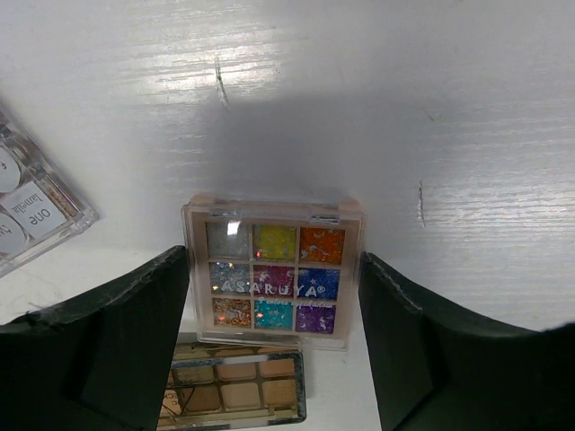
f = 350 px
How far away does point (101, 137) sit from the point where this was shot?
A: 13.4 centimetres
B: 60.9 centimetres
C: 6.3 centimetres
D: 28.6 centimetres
A
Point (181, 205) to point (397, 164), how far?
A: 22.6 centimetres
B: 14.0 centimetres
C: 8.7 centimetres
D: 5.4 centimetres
C
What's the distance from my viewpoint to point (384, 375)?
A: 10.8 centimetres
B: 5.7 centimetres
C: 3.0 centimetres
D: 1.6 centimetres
A
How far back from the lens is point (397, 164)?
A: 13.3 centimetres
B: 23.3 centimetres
A
